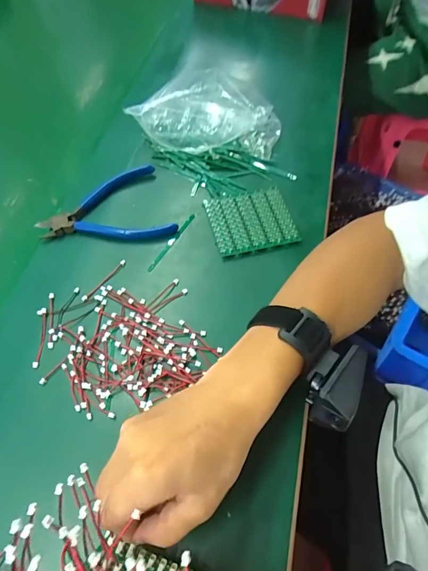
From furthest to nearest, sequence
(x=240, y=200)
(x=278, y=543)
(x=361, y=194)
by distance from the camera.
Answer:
(x=361, y=194) > (x=240, y=200) > (x=278, y=543)

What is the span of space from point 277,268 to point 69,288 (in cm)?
20.9

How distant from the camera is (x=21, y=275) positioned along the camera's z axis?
398mm

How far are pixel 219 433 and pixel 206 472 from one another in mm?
24

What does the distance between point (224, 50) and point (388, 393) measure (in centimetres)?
64.0

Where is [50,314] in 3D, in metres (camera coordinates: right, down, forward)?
(-0.155, 0.029, 0.367)

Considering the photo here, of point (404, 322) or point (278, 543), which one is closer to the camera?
point (278, 543)

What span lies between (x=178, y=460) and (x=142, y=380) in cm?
12.2

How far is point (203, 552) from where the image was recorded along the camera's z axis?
0.837 ft

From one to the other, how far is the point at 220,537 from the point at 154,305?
20.4cm

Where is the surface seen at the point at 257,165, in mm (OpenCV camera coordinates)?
(55, -148, 480)

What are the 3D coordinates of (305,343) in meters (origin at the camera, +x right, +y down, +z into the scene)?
(0.066, 0.042, 0.266)

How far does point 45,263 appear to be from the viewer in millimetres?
402

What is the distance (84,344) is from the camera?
34.3 cm

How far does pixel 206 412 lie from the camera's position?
0.235 metres

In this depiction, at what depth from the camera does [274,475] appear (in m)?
0.279

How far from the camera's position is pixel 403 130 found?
1115 millimetres

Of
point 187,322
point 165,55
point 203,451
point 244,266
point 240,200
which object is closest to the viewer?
point 203,451

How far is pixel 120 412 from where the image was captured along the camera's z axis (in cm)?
31.1

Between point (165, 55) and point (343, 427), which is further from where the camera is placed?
point (165, 55)

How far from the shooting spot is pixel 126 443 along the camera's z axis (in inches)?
8.49

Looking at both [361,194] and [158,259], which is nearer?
[158,259]

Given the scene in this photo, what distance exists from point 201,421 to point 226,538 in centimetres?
10.3
